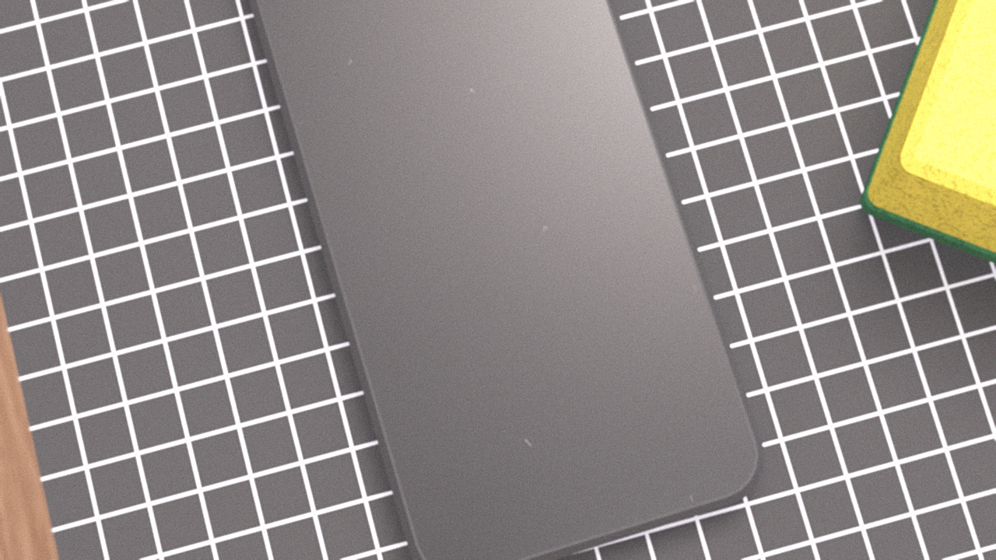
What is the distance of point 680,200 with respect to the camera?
0.31 m

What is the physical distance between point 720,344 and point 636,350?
0.02 meters

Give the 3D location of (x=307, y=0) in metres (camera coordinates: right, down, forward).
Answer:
(-0.037, -0.054, 0.316)

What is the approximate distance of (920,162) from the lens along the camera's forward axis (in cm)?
28.3

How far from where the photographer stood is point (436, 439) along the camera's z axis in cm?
30.1

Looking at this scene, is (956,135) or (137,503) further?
(137,503)

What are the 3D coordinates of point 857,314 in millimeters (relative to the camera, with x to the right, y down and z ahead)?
(69, 7, 314)

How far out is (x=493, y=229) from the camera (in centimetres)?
30.8

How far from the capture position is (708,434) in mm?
301

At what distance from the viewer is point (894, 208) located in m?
0.31

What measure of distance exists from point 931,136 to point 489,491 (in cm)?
10.1

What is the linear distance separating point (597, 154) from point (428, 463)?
67 mm

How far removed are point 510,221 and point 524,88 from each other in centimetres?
2.6

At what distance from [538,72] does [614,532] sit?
89mm

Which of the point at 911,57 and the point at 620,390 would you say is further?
the point at 911,57

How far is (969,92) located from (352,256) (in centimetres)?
11.6

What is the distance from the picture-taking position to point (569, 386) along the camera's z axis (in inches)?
11.91

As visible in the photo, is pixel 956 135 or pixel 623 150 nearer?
pixel 956 135

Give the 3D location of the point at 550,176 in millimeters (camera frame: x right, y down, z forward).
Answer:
(10, -20, 310)

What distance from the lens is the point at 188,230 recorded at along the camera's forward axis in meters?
0.32

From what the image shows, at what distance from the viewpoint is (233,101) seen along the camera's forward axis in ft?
1.05
